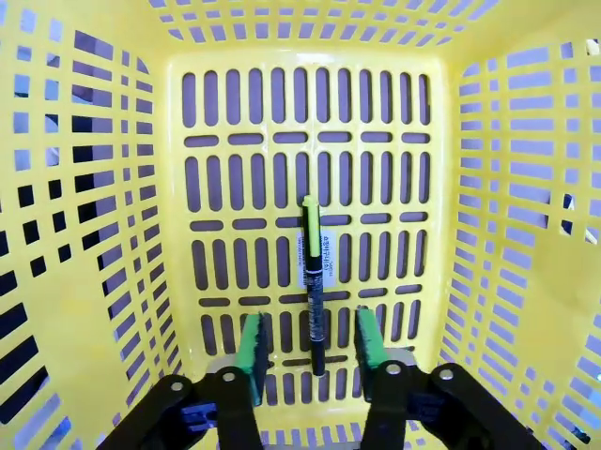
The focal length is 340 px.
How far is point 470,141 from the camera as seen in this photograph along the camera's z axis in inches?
7.56

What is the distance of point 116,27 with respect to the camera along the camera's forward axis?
0.118 metres

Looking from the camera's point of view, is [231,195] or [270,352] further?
[270,352]

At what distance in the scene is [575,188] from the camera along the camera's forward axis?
0.118 metres

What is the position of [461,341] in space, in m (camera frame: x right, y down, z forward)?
(0.114, 0.080, 0.211)

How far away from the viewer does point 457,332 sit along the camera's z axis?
8.54 inches

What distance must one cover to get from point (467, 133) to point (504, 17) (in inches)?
3.26

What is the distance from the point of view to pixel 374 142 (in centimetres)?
21.1

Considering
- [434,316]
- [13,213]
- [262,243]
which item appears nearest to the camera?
[13,213]

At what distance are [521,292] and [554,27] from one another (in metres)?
0.140

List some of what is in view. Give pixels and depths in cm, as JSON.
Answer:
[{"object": "slim black pen", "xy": [315, 292], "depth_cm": 21.1}]

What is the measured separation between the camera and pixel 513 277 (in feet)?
0.535

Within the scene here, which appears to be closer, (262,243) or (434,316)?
(262,243)

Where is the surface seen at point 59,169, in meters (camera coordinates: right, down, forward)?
(-0.086, -0.021, 0.100)

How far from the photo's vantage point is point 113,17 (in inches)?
4.37

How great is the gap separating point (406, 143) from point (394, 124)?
15mm

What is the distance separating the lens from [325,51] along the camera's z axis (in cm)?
19.0

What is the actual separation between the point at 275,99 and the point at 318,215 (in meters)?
0.076
